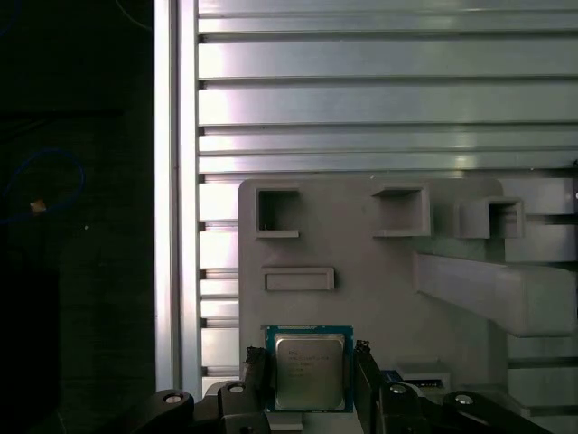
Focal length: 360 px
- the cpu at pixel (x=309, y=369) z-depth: 6 inches
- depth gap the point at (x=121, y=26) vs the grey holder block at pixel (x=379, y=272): 34 inches
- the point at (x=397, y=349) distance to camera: 11 inches
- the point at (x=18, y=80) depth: 46 inches
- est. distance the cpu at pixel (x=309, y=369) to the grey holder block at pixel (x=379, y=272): 6 inches
